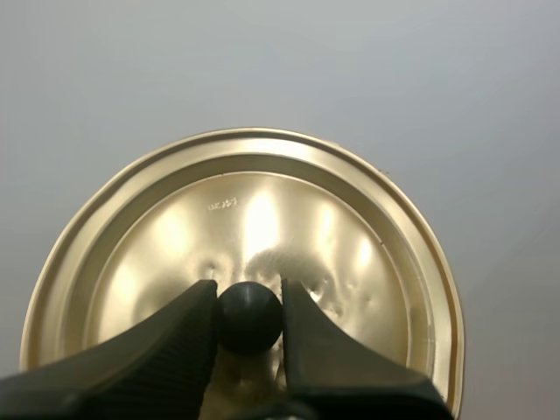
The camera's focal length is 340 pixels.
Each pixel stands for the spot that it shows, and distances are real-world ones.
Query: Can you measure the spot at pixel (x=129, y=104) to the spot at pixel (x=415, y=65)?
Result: Approximately 0.302 m
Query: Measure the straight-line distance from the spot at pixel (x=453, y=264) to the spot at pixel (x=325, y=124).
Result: Approximately 0.235 m
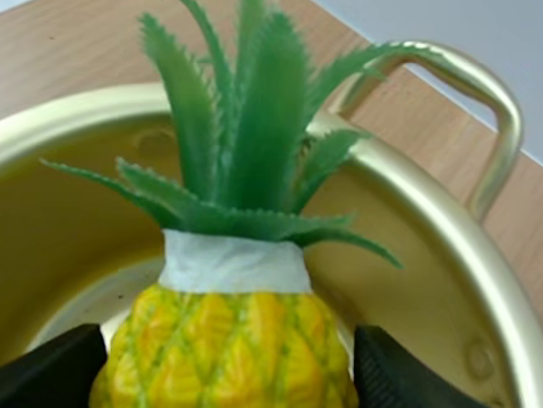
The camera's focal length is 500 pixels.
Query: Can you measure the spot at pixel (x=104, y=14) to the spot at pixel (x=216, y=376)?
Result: Approximately 0.228 m
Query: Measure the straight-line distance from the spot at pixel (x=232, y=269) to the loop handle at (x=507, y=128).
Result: Approximately 0.087 m
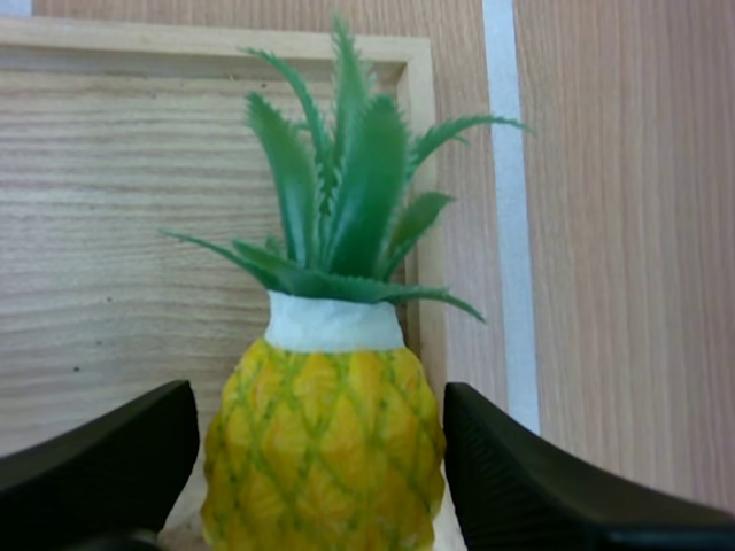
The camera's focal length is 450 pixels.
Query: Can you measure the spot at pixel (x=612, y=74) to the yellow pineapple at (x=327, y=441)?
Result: Approximately 0.173 m
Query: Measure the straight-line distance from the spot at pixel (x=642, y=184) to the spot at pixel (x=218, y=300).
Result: Approximately 0.163 m
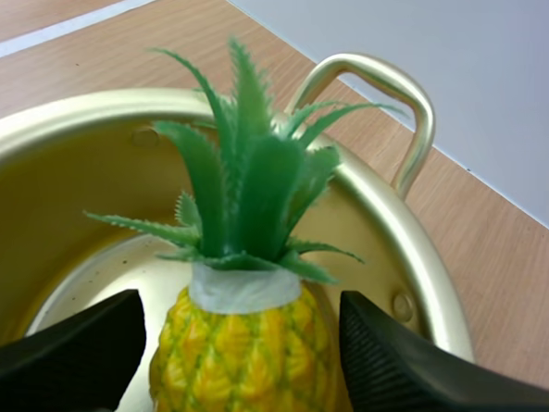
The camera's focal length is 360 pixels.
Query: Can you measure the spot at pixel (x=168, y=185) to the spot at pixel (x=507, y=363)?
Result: Approximately 0.182 m
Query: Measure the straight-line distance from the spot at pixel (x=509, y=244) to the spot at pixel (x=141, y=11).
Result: Approximately 0.296 m
